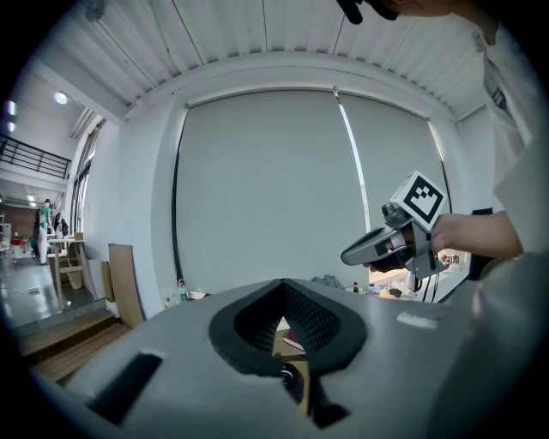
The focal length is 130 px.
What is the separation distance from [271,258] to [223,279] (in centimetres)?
46.8

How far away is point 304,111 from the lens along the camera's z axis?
1.035 m

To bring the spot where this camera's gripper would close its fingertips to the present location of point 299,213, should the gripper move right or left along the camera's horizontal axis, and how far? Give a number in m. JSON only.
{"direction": "right", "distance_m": 0.163}

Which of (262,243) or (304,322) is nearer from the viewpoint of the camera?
(304,322)

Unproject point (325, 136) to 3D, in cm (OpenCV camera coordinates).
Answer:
(42.8, -73.3, 102.0)

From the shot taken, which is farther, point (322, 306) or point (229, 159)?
point (229, 159)

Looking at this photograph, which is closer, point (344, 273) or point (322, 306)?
point (322, 306)

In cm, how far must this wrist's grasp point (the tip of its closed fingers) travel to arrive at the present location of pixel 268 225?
90.8

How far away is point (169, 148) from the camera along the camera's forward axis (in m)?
0.962

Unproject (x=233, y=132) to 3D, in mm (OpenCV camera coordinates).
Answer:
(-416, -804, 1054)

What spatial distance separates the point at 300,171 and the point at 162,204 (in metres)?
1.245

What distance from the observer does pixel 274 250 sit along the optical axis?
3.293ft

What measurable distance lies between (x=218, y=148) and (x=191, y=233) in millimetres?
817

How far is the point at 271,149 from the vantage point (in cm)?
103.4

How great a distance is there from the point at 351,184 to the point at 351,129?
0.580 m

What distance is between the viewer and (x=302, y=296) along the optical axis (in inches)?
3.24

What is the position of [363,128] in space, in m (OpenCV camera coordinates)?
(0.860, -0.908, 1.013)

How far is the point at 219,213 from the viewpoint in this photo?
40.71 inches

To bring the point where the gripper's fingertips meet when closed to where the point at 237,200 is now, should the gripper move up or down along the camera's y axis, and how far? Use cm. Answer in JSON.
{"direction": "up", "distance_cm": 19.9}

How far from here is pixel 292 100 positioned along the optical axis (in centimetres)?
104.3

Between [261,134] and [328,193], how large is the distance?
788 millimetres

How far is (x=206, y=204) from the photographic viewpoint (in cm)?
104.2

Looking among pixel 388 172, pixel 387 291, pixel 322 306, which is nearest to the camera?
pixel 322 306

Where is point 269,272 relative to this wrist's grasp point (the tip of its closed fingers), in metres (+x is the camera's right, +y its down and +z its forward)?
(-0.075, 0.387, 0.888)

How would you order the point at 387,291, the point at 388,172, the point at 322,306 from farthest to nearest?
the point at 388,172
the point at 387,291
the point at 322,306

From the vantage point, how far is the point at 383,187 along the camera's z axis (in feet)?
3.263

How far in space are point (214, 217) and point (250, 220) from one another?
31.3 centimetres
